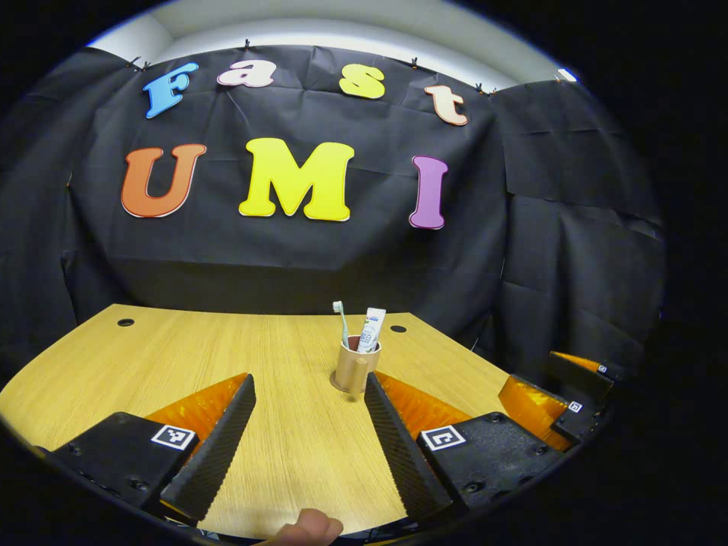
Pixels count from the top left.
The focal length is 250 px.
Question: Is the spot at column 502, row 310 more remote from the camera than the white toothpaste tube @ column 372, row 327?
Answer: yes

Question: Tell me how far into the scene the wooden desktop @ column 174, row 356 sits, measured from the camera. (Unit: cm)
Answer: 38.5cm

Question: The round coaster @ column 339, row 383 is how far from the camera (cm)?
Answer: 43.6cm

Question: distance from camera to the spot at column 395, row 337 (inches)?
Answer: 27.0in

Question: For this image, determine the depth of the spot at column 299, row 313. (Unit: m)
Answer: 0.742m

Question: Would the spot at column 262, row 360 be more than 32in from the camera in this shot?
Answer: no

